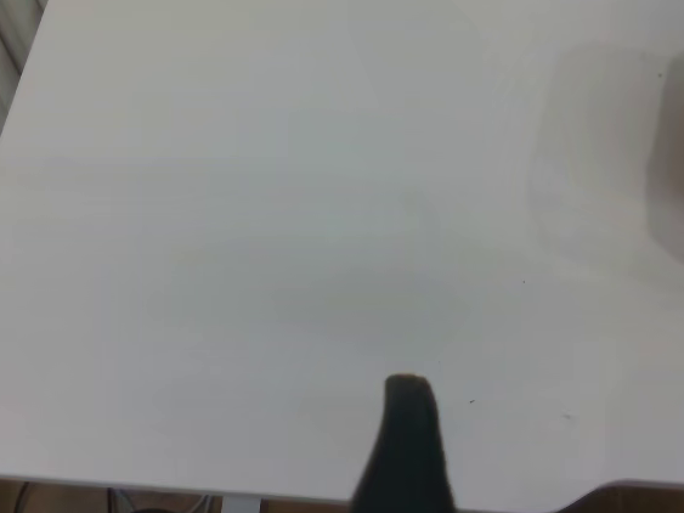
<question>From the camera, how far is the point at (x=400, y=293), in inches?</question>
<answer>20.3 inches</answer>
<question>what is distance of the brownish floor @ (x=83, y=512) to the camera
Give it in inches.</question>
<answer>48.5 inches</answer>
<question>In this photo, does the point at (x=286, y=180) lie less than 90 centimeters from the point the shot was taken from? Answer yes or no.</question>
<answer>yes</answer>
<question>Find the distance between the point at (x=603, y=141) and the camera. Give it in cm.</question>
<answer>57.5 centimeters</answer>
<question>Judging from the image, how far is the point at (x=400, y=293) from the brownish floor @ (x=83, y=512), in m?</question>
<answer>0.941 meters</answer>
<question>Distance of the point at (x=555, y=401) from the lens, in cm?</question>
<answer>48.2 centimeters</answer>
